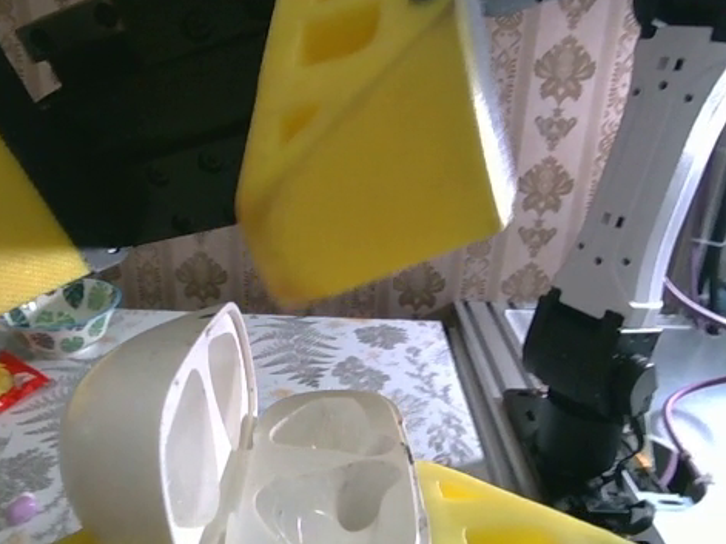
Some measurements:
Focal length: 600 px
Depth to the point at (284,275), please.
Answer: Estimated at 0.068 m.
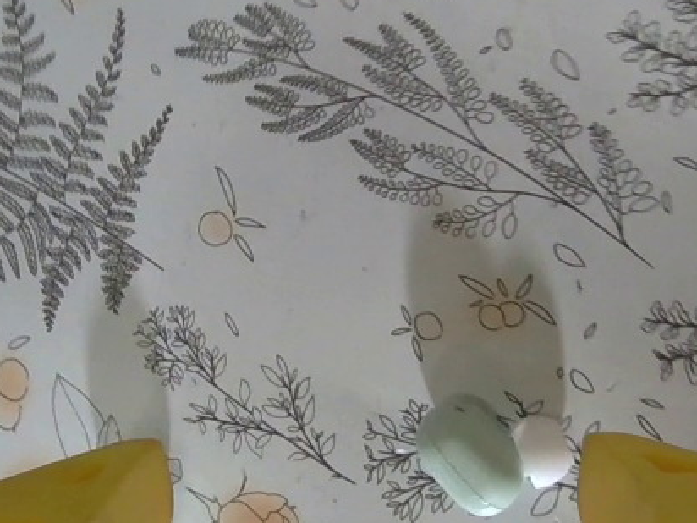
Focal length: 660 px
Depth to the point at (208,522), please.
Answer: Estimated at 0.149 m.
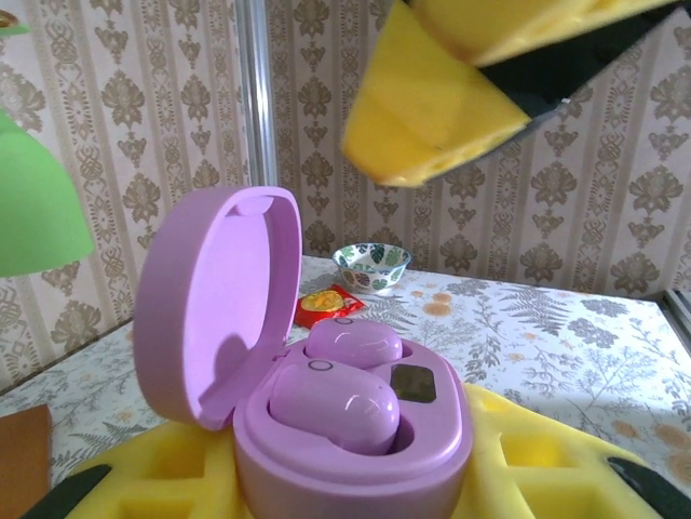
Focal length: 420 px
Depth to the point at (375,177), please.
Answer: Estimated at 0.112 m.
